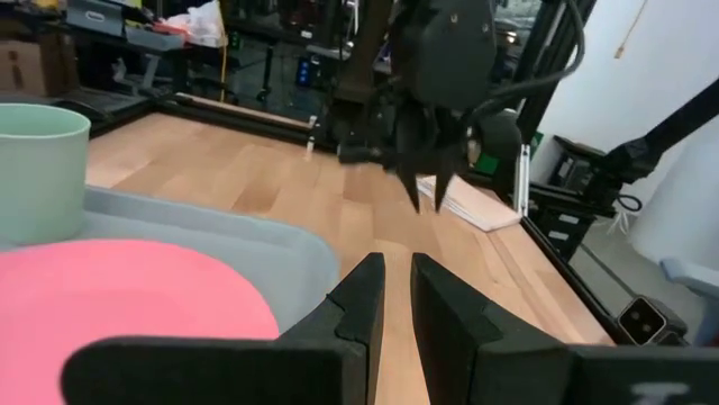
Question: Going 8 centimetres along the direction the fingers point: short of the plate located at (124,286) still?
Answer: yes

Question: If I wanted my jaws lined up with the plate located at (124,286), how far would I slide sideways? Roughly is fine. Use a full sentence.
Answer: I need to move sideways to line up with the plate located at (124,286), and the move is 21 centimetres left.

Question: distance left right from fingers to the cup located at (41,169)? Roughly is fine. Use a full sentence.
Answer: The arm's lateral step to align the jaws with the cup located at (41,169) is 28 centimetres left.

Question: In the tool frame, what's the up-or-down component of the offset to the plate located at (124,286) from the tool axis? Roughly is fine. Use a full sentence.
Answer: On the wrist cam picture, the plate located at (124,286) is away from where the fingers aim, vertically, by 11 centimetres down.

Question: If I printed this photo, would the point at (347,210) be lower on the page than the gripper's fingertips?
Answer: No.

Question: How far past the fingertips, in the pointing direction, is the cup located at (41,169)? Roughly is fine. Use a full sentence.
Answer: Measured along the approach axis, the fingertips are short of the cup located at (41,169) by 19 centimetres.

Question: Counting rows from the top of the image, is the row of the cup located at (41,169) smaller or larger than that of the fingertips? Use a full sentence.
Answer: The row number is smaller for the cup located at (41,169).

